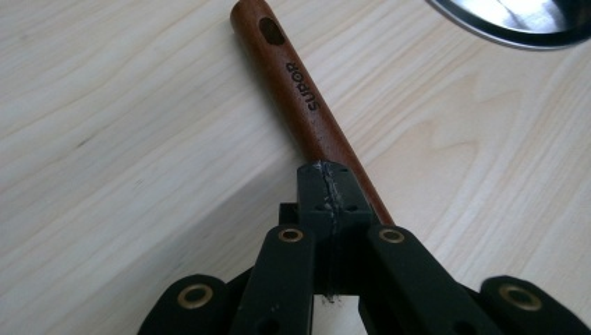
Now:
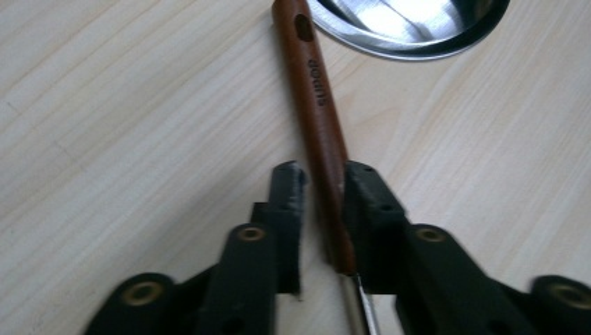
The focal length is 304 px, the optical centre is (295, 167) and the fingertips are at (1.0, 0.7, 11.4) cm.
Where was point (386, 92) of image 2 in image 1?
[506, 76]
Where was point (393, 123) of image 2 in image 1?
[516, 104]
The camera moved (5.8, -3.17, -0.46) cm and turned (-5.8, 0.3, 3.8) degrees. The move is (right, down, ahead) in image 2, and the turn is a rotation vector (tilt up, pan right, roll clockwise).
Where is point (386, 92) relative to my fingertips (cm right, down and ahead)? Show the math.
Match in image 1: (506, 76)
Lens distortion: small
Corrected for the turn = (506, 76) rotated by (5.8, -0.3, -3.8) degrees = (504, 27)
Shift in x = 504 - 386 = 118 px
Pixels from centre = 504 - 295 = 209 px
Depth = (focal length * move right - pixels from centre * move ahead) / shift = (304 * 5.8 - 209 * (-0.46)) / 118 = (1763.2 - (-96.14)) / 118 = 1859.34 / 118 = 15.8 cm
Right of the camera = (x - centre x) * depth / focal length = (386 - 295) * 15.8 / 304 = 4.7 cm
Down from the camera = (y - centre y) * depth / focal length = (92 - 167) * 15.8 / 304 = -3.9 cm
Offset = (right, down, depth) - fingertips = (4.7, -3.9, 15.8) - (1.0, 0.7, 11.4) = (3.7, -4.6, 4.4) cm
Would the fingertips close on that exact spot? no
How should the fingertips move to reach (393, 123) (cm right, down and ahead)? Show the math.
Match in image 1: (516, 104)
Lens distortion: small
Corrected for the turn = (516, 104) rotated by (5.8, -0.3, -3.8) degrees = (514, 56)
Shift in x = 514 - 393 = 121 px
Pixels from centre = 514 - 295 = 219 px
Depth = (focal length * move right - pixels from centre * move ahead) / shift = (304 * 5.8 - 219 * (-0.46)) / 121 = (1763.2 - (-100.74)) / 121 = 1863.94 / 121 = 15.4 cm
Right of the camera = (x - centre x) * depth / focal length = (393 - 295) * 15.4 / 304 = 5.0 cm
Down from the camera = (y - centre y) * depth / focal length = (123 - 167) * 15.4 / 304 = -2.2 cm
Offset = (right, down, depth) - fingertips = (5.0, -2.2, 15.4) - (1.0, 0.7, 11.4) = (4.0, -2.9, 4.0) cm
Would the fingertips close on that exact spot? no
